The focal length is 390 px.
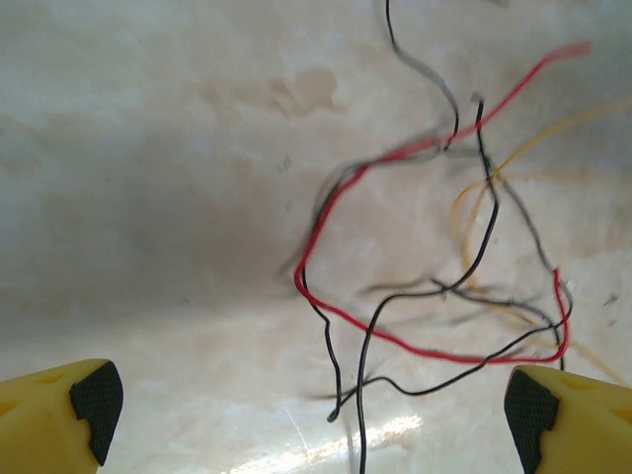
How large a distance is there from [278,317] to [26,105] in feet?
0.486

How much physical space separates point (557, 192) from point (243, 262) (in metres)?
0.217

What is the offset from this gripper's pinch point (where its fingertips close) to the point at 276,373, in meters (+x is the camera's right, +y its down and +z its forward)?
(-0.017, 0.031, 0.095)

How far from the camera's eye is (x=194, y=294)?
0.181 m

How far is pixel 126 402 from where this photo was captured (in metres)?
0.167

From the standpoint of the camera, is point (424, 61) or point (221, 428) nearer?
point (221, 428)

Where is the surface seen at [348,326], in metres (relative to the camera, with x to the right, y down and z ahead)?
(0.020, 0.045, 0.203)

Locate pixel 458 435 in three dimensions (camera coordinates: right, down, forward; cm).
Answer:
(8.4, 11.0, 21.5)

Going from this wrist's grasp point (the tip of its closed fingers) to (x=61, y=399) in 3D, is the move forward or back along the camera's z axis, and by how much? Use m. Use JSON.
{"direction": "back", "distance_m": 0.019}

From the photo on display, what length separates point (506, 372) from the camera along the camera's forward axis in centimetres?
23.1

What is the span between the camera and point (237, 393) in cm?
18.1

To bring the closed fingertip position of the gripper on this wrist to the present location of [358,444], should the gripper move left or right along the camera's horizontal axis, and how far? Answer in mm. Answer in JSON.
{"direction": "right", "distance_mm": 24}

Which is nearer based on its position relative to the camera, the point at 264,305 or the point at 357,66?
the point at 264,305

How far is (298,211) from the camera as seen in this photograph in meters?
0.202

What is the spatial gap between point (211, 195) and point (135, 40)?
83 millimetres

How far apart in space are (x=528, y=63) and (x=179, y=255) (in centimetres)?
26.4

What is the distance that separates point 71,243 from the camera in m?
0.167

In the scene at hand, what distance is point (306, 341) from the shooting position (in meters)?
0.195

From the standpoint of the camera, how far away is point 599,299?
262mm

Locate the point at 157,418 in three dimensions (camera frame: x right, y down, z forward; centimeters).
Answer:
(-6.7, 7.8, 17.0)

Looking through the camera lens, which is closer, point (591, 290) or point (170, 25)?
point (170, 25)

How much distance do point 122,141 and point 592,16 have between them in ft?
1.141

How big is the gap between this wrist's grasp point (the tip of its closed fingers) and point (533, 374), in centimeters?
5.0

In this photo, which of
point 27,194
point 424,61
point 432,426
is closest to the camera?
point 27,194

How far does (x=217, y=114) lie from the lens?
0.195m

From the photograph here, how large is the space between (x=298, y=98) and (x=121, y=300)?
0.135m

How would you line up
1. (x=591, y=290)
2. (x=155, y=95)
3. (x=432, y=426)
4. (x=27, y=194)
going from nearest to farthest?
(x=27, y=194)
(x=155, y=95)
(x=432, y=426)
(x=591, y=290)
